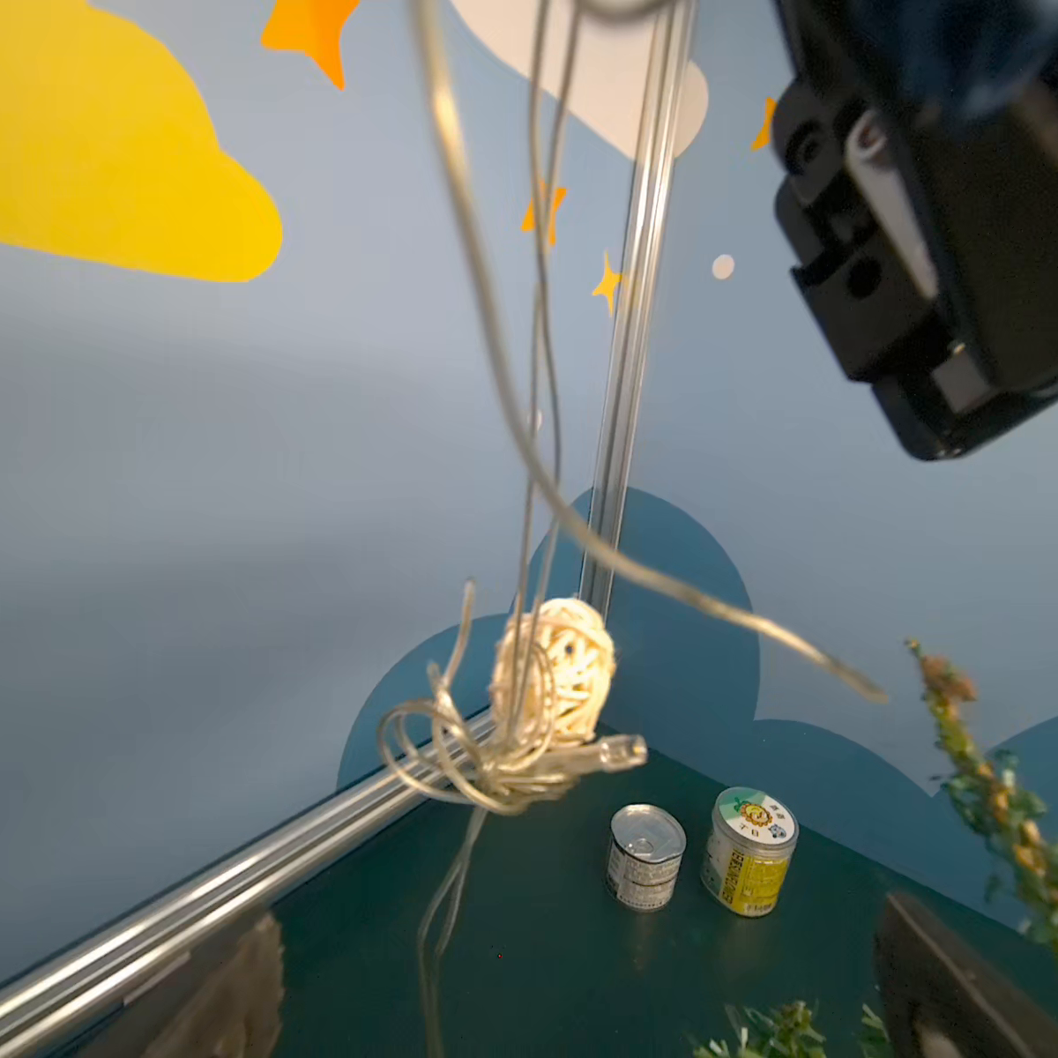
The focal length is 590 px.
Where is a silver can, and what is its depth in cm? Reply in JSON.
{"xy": [649, 839], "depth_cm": 57.1}
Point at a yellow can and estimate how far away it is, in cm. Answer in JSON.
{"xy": [755, 828], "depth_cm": 57.2}
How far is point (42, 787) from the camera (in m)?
0.362
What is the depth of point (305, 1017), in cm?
43.8
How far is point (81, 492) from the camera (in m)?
0.335
